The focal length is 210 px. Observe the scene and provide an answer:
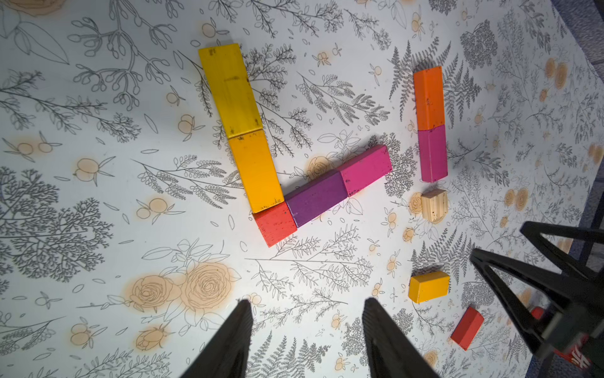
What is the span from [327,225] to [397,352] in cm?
16.2

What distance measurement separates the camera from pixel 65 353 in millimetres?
156

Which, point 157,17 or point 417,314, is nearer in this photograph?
point 157,17

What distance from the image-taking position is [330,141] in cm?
21.4

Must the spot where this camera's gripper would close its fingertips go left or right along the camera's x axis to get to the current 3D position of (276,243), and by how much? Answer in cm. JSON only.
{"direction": "left", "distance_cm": 2.8}

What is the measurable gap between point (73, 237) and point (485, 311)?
57.8cm

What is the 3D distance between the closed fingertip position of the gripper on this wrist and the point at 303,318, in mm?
162

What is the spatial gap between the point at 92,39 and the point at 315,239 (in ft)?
0.729

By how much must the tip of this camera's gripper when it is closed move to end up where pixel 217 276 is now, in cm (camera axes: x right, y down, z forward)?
(-7.9, 2.4, 9.5)

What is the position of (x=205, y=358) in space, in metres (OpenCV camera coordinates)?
(-0.030, 0.048, 0.063)

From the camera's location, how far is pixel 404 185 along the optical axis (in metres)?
0.261

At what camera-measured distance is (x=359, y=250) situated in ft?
0.818

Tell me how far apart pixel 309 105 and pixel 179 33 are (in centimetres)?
11.0

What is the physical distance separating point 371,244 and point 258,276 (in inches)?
5.33

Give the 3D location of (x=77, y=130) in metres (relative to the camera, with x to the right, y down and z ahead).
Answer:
(-0.151, -0.036, 0.140)

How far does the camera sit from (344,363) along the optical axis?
0.269m

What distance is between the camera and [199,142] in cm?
16.9

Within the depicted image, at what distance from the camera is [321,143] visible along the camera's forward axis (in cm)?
21.0

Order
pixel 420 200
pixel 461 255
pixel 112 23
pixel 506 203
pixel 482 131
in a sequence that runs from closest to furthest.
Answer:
pixel 112 23 → pixel 420 200 → pixel 482 131 → pixel 461 255 → pixel 506 203

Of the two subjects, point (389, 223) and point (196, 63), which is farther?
point (389, 223)

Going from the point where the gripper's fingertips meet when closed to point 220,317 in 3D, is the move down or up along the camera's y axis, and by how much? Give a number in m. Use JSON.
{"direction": "down", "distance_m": 0.063}

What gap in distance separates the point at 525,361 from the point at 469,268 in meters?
0.388

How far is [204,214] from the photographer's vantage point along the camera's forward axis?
0.178 m

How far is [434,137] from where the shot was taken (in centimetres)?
24.8

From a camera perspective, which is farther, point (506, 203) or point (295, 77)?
point (506, 203)

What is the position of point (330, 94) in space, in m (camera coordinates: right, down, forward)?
(0.025, -0.085, 0.206)

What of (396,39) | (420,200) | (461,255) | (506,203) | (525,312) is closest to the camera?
(525,312)
